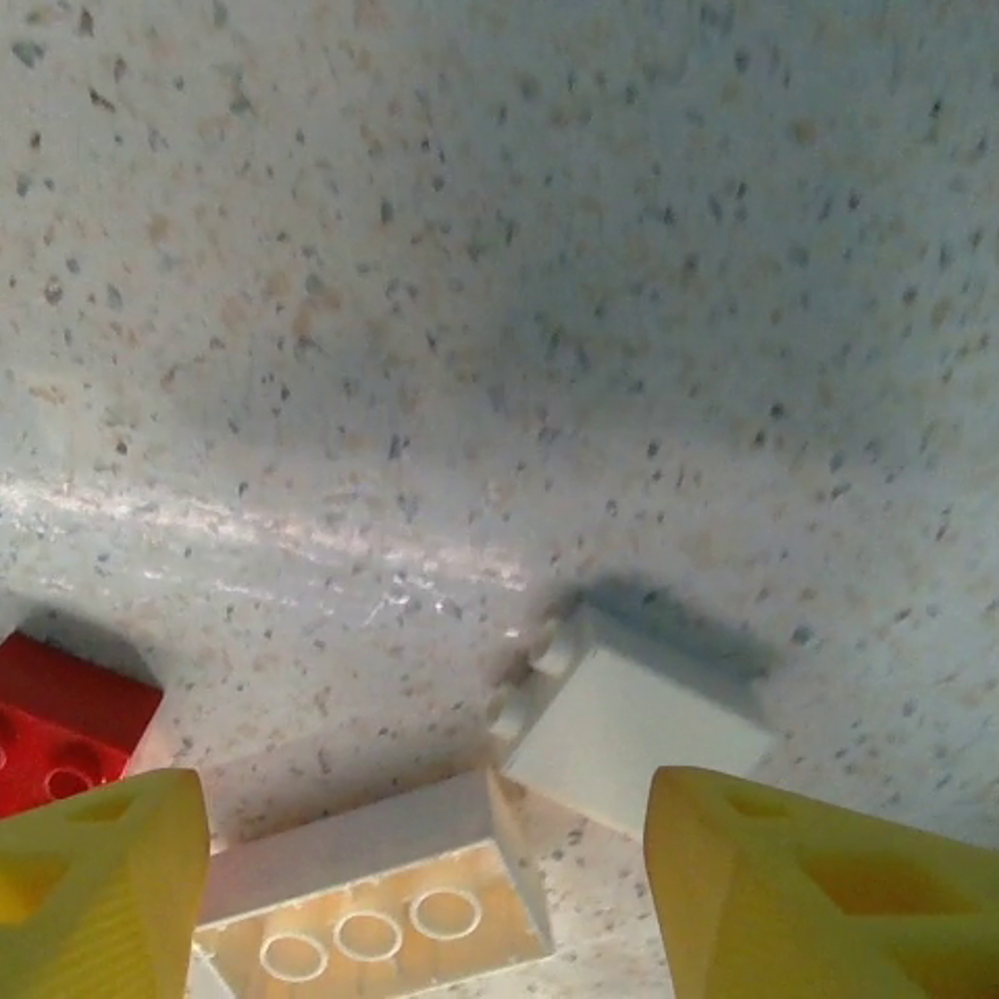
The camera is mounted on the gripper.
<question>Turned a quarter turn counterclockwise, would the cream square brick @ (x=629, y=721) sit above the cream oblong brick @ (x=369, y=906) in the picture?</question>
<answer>yes</answer>
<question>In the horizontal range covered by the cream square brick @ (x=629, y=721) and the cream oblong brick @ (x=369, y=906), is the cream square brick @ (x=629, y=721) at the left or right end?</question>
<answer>right</answer>
